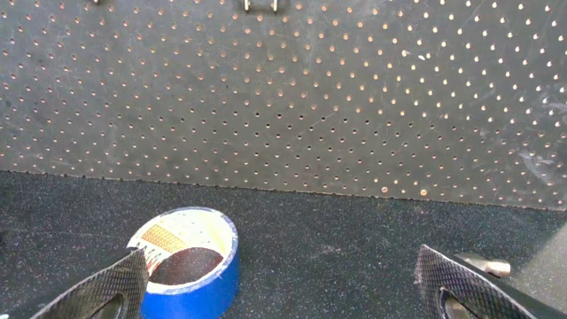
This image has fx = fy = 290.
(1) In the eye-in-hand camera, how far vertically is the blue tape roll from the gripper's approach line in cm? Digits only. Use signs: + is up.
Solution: -11.2
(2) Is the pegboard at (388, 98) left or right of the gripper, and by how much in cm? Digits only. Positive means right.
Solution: 11.6
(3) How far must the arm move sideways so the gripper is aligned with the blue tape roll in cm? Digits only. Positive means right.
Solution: -6.1
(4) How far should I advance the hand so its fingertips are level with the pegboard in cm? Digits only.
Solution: 25.3
